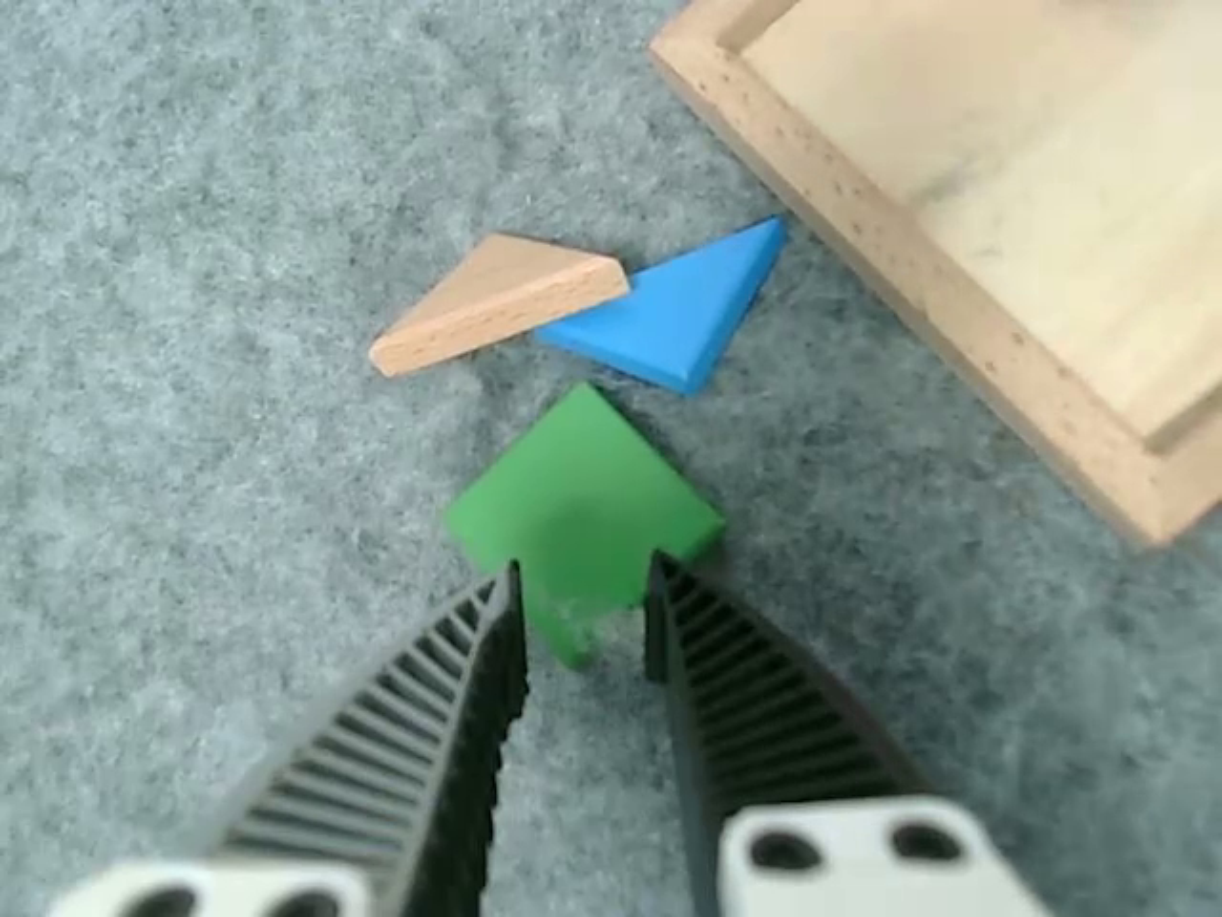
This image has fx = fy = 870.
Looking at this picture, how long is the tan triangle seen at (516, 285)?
Best guess, 36 mm.
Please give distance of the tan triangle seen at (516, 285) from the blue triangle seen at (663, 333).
approx 25 mm
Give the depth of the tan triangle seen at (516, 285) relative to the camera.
I'd estimate 138 mm.
